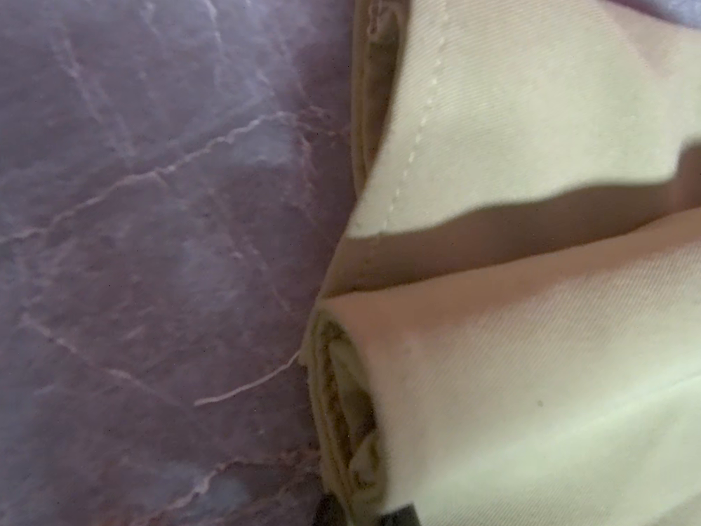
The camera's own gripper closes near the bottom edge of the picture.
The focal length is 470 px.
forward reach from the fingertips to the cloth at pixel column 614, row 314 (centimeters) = 0.8
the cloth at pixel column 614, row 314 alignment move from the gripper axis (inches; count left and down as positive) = (-1.8, -1.6)
